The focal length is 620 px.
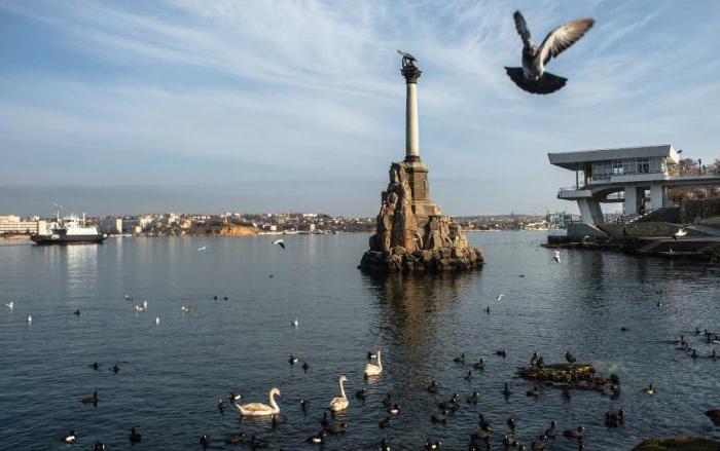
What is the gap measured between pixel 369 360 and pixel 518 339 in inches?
393

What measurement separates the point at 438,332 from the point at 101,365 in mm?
19987

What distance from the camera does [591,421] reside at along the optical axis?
74.8 ft

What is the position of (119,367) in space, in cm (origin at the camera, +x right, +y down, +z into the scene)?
(-1217, 719, 3152)

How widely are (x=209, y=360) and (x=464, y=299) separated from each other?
27.4 m

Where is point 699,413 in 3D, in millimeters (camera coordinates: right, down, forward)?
(12900, 7143, 23609)

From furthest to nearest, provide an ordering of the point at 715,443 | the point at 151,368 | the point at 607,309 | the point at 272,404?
the point at 607,309 > the point at 151,368 > the point at 272,404 > the point at 715,443

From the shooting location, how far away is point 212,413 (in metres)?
24.4

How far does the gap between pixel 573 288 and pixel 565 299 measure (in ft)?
26.9

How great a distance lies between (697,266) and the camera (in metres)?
76.7

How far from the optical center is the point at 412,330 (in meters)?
40.8

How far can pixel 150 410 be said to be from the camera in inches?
977

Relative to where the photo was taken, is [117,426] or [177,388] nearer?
[117,426]

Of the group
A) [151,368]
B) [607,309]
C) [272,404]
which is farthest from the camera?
[607,309]

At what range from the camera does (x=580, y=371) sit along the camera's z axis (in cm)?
2831

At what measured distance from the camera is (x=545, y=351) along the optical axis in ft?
110

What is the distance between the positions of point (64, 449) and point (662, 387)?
2360 centimetres

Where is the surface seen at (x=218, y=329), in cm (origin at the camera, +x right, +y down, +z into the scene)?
(-958, 703, 4212)

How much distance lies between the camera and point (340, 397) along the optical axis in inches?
1003

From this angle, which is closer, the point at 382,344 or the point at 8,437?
the point at 8,437

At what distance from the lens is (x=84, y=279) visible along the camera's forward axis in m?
79.6

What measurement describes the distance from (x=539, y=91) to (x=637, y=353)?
25517 millimetres
